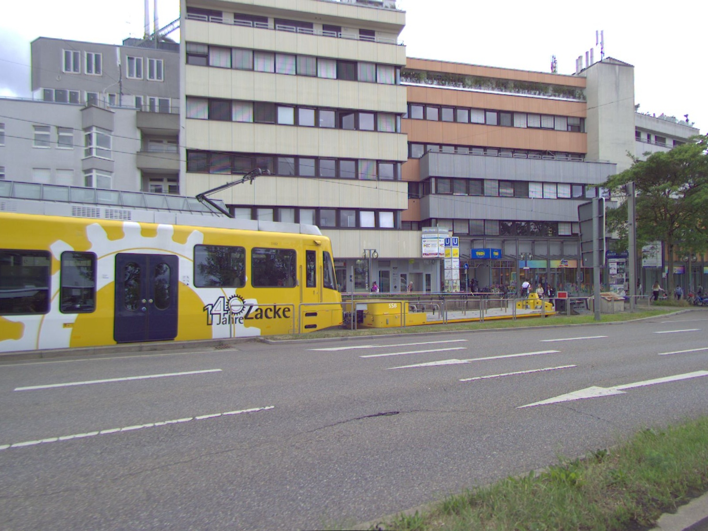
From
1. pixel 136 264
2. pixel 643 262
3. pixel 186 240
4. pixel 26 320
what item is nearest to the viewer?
pixel 26 320

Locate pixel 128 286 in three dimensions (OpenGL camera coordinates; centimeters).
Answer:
(-705, -63, -1359)

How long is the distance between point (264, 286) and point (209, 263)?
1.83m

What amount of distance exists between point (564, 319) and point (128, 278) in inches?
657

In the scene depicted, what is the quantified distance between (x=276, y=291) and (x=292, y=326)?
3.96ft

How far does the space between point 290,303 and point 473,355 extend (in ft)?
20.6

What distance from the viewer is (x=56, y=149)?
30.6m

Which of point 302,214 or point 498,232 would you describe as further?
point 498,232

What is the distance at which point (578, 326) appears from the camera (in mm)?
16099

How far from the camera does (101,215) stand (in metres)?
11.3

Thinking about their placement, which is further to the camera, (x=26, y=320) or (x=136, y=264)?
(x=136, y=264)

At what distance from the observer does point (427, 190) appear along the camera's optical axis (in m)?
41.5

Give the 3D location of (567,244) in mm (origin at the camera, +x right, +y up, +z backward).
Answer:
(21896, 2012, -44598)

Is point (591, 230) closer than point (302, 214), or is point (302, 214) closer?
point (591, 230)

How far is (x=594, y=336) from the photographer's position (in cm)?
1264

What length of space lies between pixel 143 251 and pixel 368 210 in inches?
995

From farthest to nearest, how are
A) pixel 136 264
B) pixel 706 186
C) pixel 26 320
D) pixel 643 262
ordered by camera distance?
1. pixel 643 262
2. pixel 706 186
3. pixel 136 264
4. pixel 26 320

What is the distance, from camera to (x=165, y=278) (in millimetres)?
11839

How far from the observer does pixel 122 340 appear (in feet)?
36.8

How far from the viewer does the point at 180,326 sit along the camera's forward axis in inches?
472

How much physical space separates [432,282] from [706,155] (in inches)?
844

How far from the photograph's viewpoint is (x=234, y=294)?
12847 millimetres

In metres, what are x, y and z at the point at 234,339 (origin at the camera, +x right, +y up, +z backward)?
(-3.27, -1.95, -11.92)
